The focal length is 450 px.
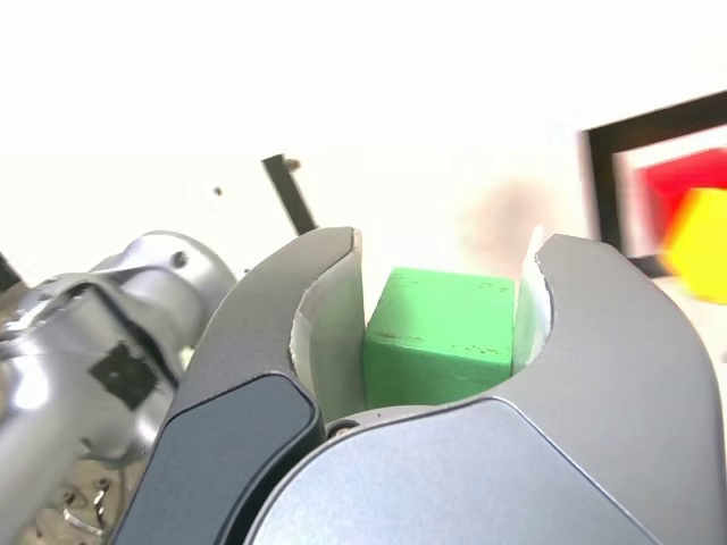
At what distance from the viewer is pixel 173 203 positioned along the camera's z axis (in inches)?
12.80

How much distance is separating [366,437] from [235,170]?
10.69 inches

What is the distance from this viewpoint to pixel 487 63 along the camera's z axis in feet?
0.77

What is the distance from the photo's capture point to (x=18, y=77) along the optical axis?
296mm

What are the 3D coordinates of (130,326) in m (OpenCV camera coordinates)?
(-0.145, 0.034, 0.278)

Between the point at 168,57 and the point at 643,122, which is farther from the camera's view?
the point at 168,57

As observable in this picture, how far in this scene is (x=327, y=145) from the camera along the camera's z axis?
27.8cm

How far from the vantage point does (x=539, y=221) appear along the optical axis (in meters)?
0.28

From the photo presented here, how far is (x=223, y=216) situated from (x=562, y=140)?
22.8 centimetres

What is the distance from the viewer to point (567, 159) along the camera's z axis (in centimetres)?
25.3

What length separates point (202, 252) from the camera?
333mm

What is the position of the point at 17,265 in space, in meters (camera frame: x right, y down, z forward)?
(-0.305, -0.007, 0.391)

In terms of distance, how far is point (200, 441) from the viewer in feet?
0.21

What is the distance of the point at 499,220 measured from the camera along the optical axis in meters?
0.28

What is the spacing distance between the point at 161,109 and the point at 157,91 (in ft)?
0.04

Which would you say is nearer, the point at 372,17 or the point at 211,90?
the point at 372,17

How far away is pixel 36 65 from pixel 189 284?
17.4 cm

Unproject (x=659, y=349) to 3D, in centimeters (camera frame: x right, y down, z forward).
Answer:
(4.6, 1.2, 6.7)

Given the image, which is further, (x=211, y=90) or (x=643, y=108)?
(x=211, y=90)

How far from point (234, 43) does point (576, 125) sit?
201 millimetres

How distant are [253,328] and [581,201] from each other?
243 millimetres
